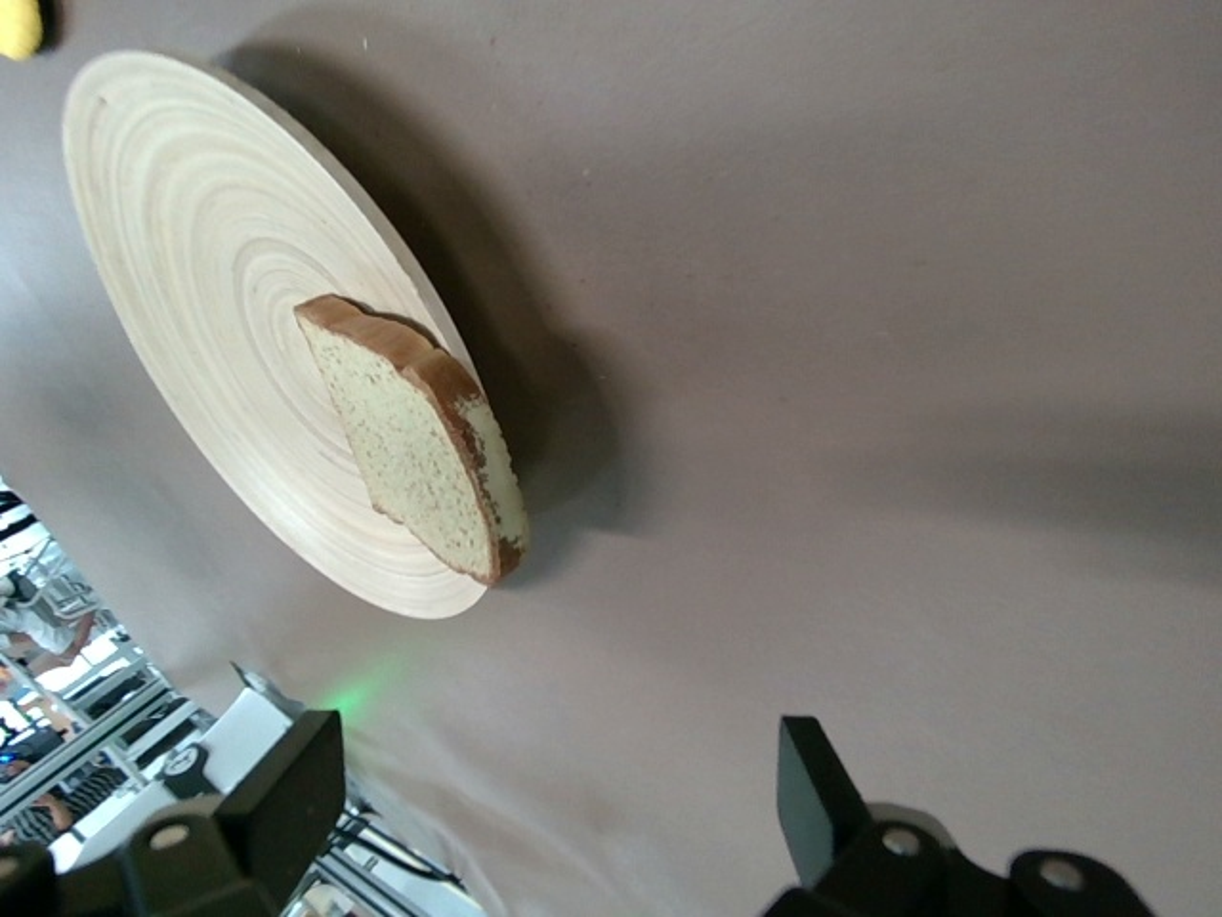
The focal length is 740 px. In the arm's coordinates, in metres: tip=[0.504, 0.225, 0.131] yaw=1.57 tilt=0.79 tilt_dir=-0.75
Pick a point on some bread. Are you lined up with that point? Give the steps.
Bread: at (426, 440)
Where the gripper would land if lowered vertically: (803, 436)
Offset right in the picture ≈ -0.122 m
Offset up in the picture ≈ -0.014 m
Picture right, in the arm's axes = (cos(yaw), sin(yaw)) = (cos(1.57), sin(1.57)) = (0.001, 1.000)
Picture up, in the arm's axes = (-sin(yaw), cos(yaw)) = (-1.000, 0.001)
Move = offset right * picture right + offset up * picture up = -0.122 * (0.001, 1.000) + (-0.014) * (-1.000, 0.001) = (0.014, -0.122) m
Target = tip + move = (0.504, 0.225) + (0.014, -0.122) = (0.518, 0.103) m
Length of the move = sqrt(0.014^2 + (-0.122)^2) = 0.123 m
Lined up (within 0.02 m)? 0.123 >= 0.02, so no
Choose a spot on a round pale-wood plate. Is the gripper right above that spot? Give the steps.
Round pale-wood plate: at (222, 218)
Where the gripper would land if lowered vertically: (803, 436)
Offset right in the picture ≈ -0.287 m
Offset up in the picture ≈ 0.026 m
Picture right, in the arm's axes = (cos(yaw), sin(yaw)) = (cos(1.57), sin(1.57)) = (0.001, 1.000)
Picture up, in the arm's axes = (-sin(yaw), cos(yaw)) = (-1.000, 0.001)
Move = offset right * picture right + offset up * picture up = -0.287 * (0.001, 1.000) + 0.026 * (-1.000, 0.001) = (-0.026, -0.287) m
Target = tip + move = (0.504, 0.225) + (-0.026, -0.287) = (0.478, -0.062) m
Length of the move = sqrt((-0.026)^2 + (-0.287)^2) = 0.288 m
Lined up (within 0.02 m)? 0.288 >= 0.02, so no
